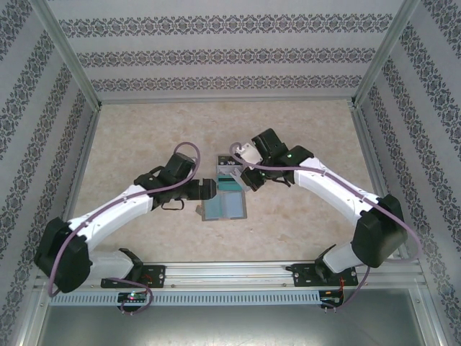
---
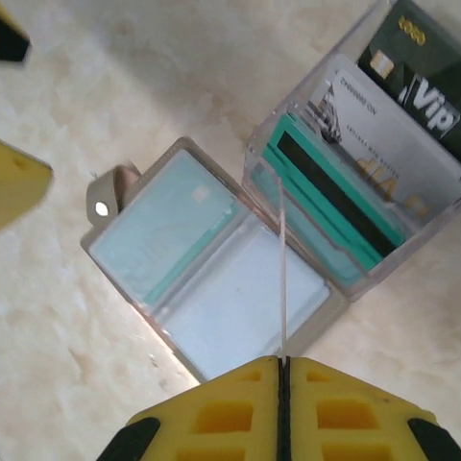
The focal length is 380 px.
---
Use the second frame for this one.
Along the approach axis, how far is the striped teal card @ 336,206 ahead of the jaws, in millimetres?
118 mm.
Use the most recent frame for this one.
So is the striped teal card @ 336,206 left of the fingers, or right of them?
Right.
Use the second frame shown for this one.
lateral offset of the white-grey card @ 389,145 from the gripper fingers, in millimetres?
52 mm right.
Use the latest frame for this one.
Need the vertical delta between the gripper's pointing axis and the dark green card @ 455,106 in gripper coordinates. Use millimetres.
50 mm up.
